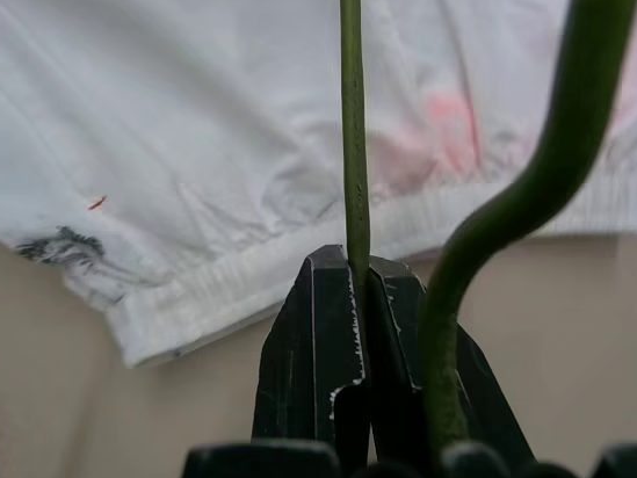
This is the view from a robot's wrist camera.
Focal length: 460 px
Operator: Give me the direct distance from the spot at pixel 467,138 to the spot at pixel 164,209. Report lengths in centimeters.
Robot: About 13.7 cm
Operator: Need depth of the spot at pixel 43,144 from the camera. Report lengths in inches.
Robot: About 7.0 in
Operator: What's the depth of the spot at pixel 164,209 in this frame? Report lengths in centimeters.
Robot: About 18.0 cm
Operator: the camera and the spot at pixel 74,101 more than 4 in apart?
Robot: Yes
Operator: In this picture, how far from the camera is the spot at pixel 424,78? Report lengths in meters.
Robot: About 0.213 m
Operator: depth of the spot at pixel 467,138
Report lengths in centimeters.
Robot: About 21.2 cm
